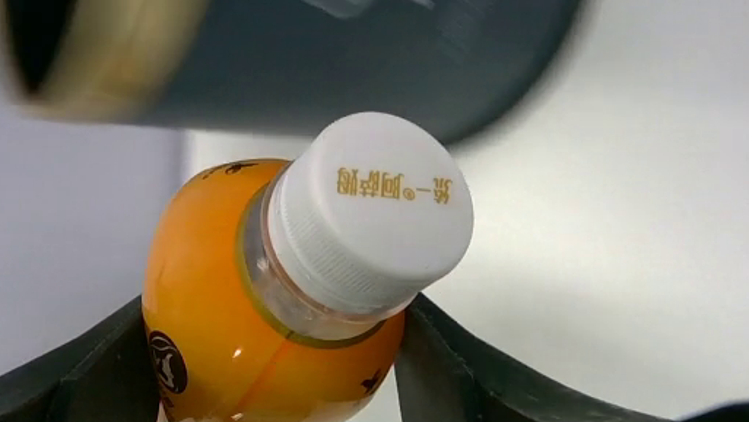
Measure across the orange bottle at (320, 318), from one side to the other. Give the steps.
Actual size ≈ 5.6 cm
Edges: (259, 159), (355, 410)
Size in pixels = √((355 - 259)² + (410 - 159)²) = 269 px
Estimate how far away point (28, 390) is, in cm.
8.3
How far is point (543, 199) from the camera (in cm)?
36.4
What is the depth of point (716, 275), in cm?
29.3
